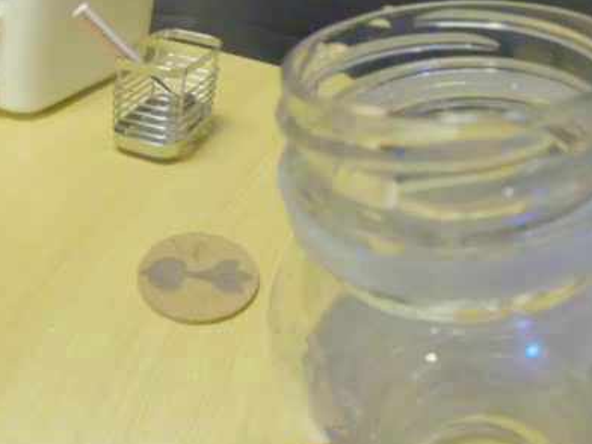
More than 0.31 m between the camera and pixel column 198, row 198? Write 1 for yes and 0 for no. 1
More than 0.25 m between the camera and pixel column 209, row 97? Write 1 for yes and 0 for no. 1
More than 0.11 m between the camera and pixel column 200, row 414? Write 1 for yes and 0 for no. 1
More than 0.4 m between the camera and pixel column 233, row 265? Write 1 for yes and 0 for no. 0
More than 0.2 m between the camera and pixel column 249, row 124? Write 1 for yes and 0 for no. 1
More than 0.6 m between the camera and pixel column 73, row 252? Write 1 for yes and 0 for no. 0
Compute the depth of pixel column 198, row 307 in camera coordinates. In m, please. around 0.312 m
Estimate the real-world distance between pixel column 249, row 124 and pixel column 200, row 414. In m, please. around 0.350 m
